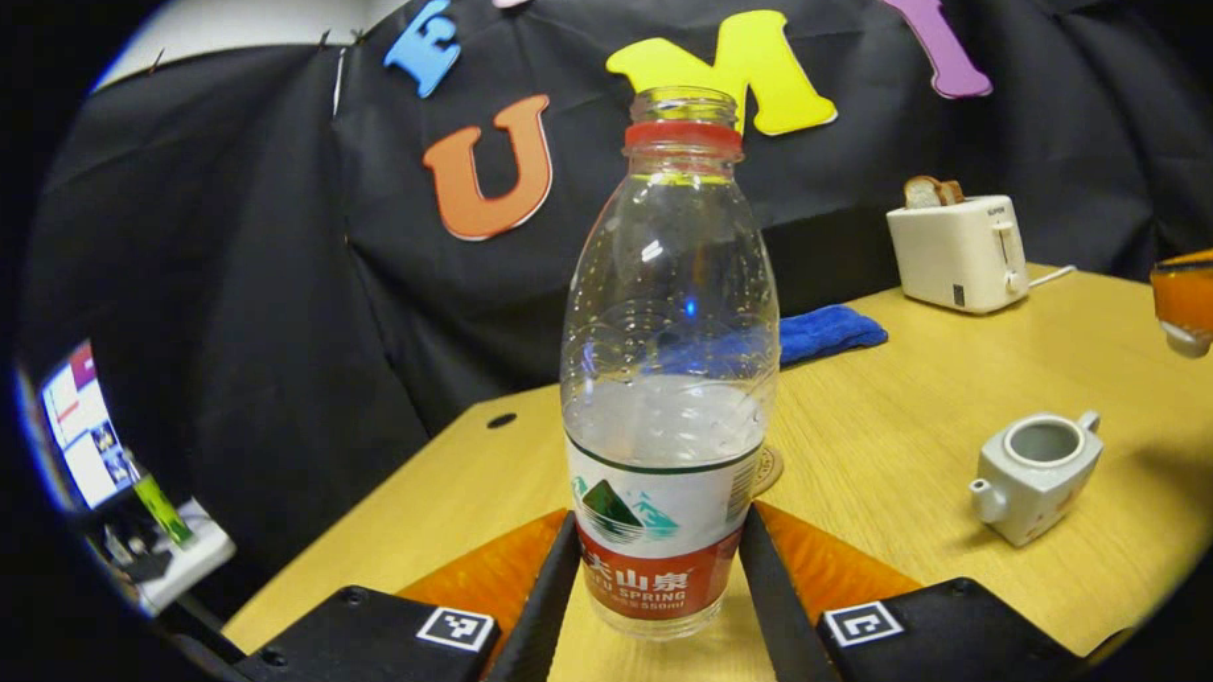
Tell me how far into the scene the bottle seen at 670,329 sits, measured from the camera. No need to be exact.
I'd estimate 10 centimetres.
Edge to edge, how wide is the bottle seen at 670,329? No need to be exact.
About 6 centimetres.
